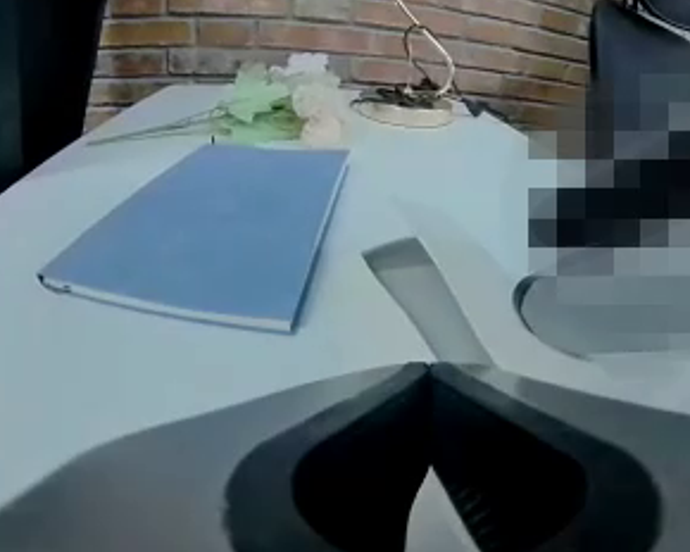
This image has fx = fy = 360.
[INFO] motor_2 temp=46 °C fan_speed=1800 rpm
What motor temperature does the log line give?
46 °C
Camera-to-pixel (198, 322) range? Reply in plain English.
Maybe 0.177 m.
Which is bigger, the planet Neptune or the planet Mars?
Neptune is much bigger than Mars.
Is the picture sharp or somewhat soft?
It is somewhat soft, with fine detail blurred and one area on the right pixelated.
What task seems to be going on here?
A gripper seems to be held over a table, perhaps to pick up or move something on it, though the exact task isn't clear.
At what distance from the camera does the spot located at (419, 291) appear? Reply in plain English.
That's 0.199 m.
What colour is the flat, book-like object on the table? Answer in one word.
Blue
